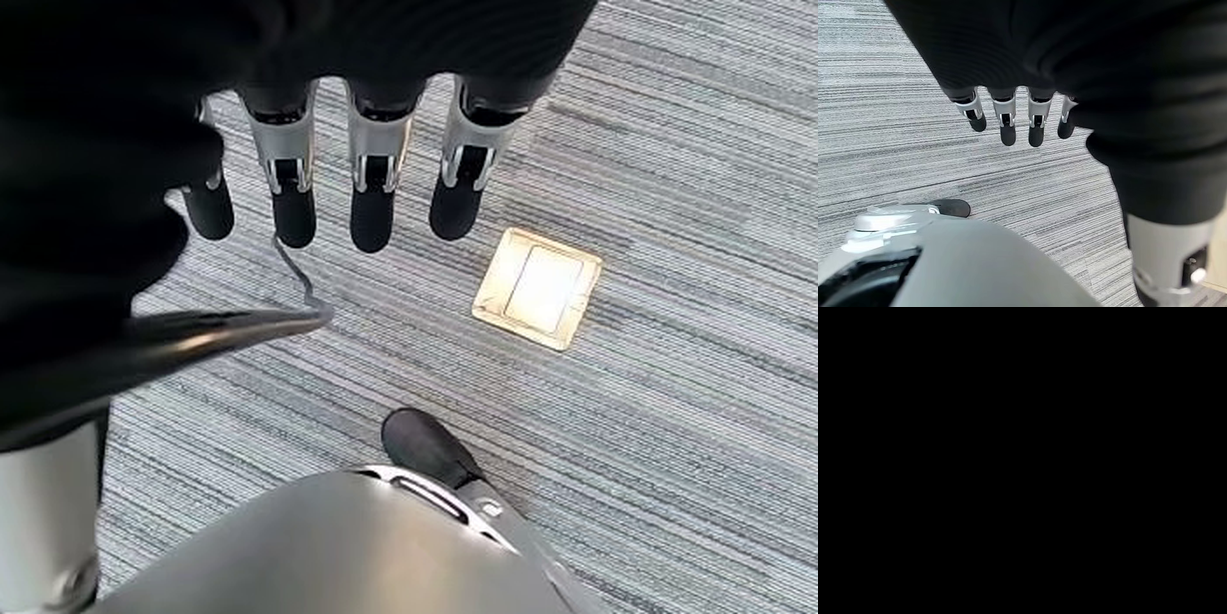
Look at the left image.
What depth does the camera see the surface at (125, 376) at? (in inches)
2.5in
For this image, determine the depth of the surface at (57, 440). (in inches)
2.3in
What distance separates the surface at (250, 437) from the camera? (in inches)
20.9in
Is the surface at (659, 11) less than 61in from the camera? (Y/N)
Y
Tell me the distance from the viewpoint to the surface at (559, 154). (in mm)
630mm
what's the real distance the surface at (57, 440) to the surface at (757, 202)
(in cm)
68.9cm
